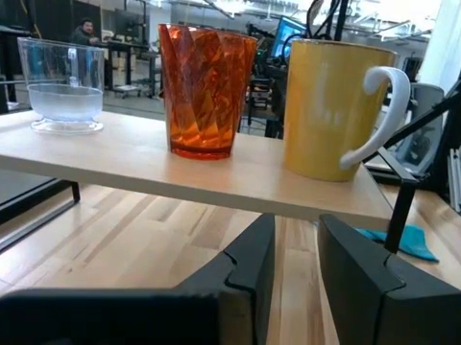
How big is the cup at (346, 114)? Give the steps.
True size ≈ 11.9 cm
Opposite edges: (341, 180), (352, 44)
Size in pixels = sqrt((352 - 341)^2 + (180 - 44)^2) = 136 px
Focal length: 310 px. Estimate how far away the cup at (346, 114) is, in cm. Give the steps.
Distance = focal length * true size / size in pixels = 310 * 11.9 / 136 = 27.1 cm
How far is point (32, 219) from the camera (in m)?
0.409
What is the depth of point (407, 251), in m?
0.467
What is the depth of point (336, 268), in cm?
8.2
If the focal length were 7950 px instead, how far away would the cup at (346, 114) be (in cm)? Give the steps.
Distance = focal length * true size / size in pixels = 7950 * 11.9 / 136 = 695.6 cm
